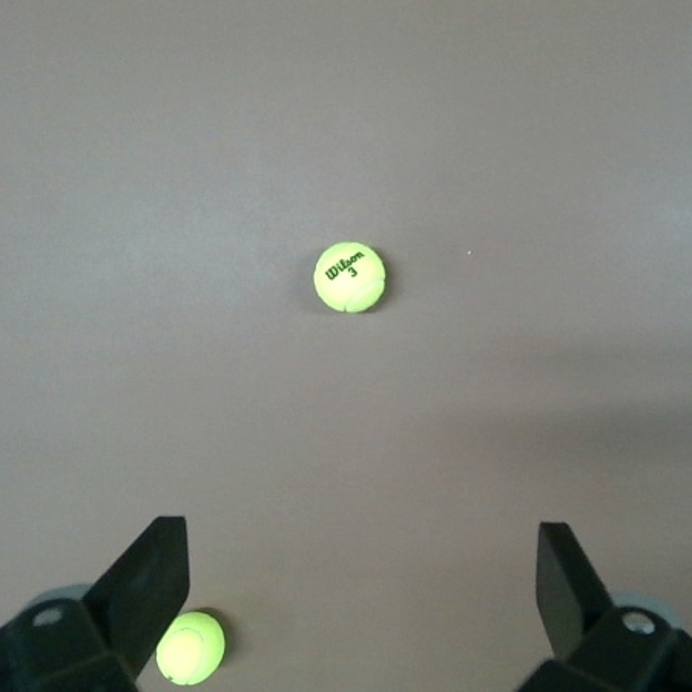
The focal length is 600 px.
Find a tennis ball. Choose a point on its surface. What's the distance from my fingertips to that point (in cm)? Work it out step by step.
Where the fingertips would meet: at (363, 555), depth ≈ 16.4 cm
Tennis ball: at (350, 270), depth ≈ 55.7 cm
Forward = object depth - fingertip depth = 55.7 - 16.4 = 39.3 cm
Right of the fingertips ≈ -3.6 cm
Down from the fingertips ≈ -11.8 cm
Distance = √(forward² + right² + down²) = √(39.3² + (-3.6)² + (-11.8)²) = 41.2 cm
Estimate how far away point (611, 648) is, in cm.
10.0
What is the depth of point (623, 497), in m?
0.63
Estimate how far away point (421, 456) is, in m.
0.63
